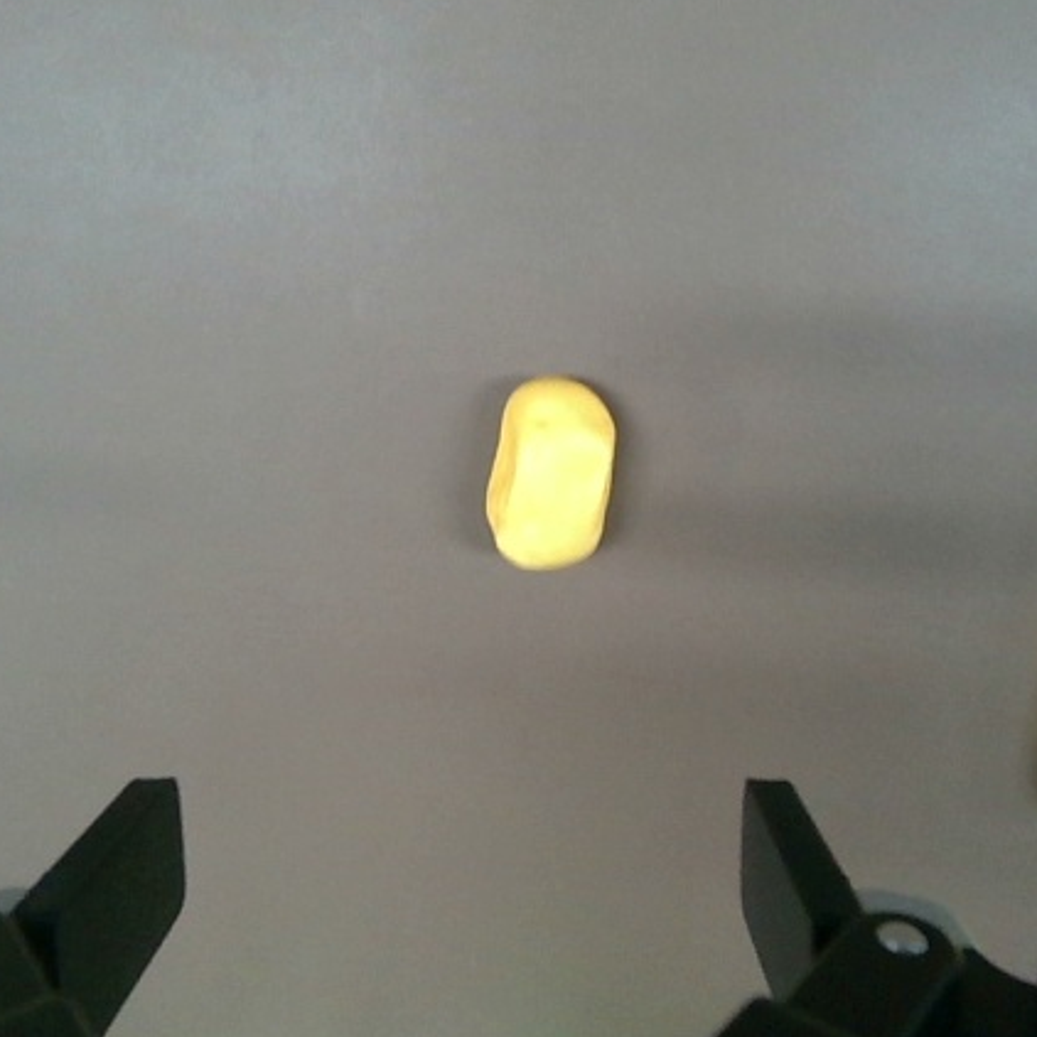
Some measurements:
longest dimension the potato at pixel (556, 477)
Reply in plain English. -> Maybe 89 mm.
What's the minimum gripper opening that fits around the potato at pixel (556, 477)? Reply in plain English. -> About 55 mm.
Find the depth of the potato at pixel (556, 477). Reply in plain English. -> That's 417 mm.
